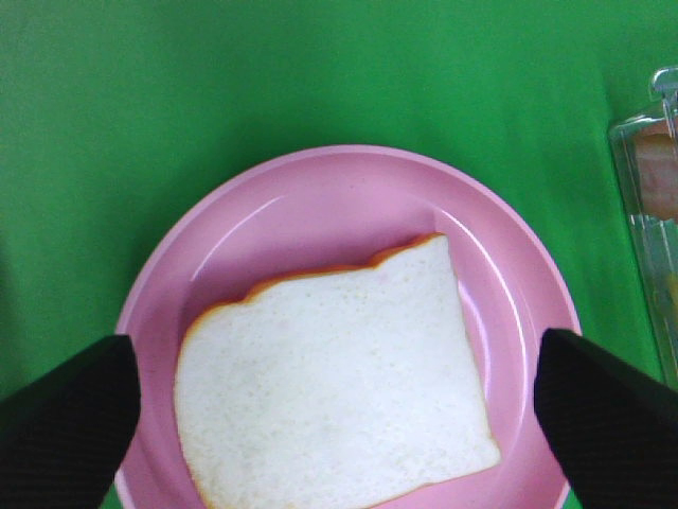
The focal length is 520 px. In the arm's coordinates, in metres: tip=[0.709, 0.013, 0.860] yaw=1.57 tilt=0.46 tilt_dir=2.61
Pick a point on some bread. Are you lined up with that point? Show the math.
Bread: at (328, 391)
Going straight down, the gripper lands at: (274, 315)
Offset right in the picture ≈ 0.023 m
Offset up in the picture ≈ -0.031 m
Picture right, in the arm's axes = (cos(yaw), sin(yaw)) = (cos(1.57), sin(1.57)) = (0.001, 1.000)
Picture up, in the arm's axes = (-sin(yaw), cos(yaw)) = (-1.000, 0.001)
Move = offset right × picture right + offset up × picture up = 0.023 × (0.001, 1.000) + (-0.031) × (-1.000, 0.001) = (0.031, 0.023) m
Goal = tip + move = (0.709, 0.013) + (0.031, 0.023) = (0.740, 0.036) m
Distance to move = √(0.031² + 0.023²) = 0.039 m
Lined up (within 0.02 m)? 0.039 ≥ 0.02, so no
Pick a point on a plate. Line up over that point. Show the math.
Plate: at (325, 206)
Going straight down, the gripper lands at: (274, 315)
Offset right in the picture ≈ 0.026 m
Offset up in the picture ≈ 0.047 m
Picture right, in the arm's axes = (cos(yaw), sin(yaw)) = (cos(1.57), sin(1.57)) = (0.001, 1.000)
Picture up, in the arm's axes = (-sin(yaw), cos(yaw)) = (-1.000, 0.001)
Move = offset right × picture right + offset up × picture up = 0.026 × (0.001, 1.000) + 0.047 × (-1.000, 0.001) = (-0.047, 0.026) m
Goal = tip + move = (0.709, 0.013) + (-0.047, 0.026) = (0.662, 0.039) m
Distance to move = √((-0.047)² + 0.026²) = 0.054 m
Lined up before the move (within 0.02 m)? 0.054 ≥ 0.02, so no
